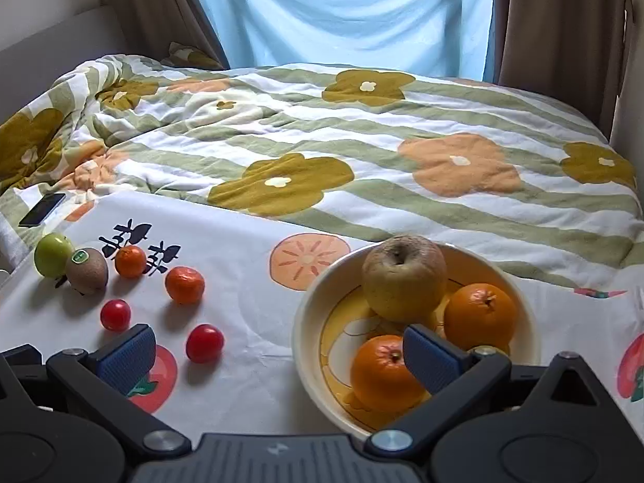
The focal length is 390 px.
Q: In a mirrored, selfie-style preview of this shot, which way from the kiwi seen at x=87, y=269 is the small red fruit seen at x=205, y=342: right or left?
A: Left
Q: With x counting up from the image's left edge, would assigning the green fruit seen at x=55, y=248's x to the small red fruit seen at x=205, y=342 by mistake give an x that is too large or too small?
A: Too small
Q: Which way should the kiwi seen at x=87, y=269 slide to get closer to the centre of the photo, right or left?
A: Right
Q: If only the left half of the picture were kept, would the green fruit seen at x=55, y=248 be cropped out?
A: No
